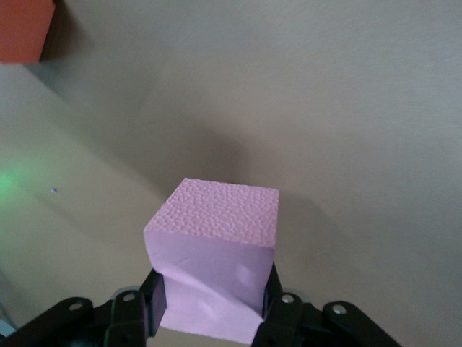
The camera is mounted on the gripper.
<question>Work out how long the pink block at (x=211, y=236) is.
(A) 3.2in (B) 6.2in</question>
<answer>A</answer>
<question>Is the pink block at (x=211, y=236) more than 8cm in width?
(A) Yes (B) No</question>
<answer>B</answer>
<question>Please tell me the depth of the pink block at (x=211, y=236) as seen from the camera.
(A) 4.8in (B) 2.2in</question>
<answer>A</answer>
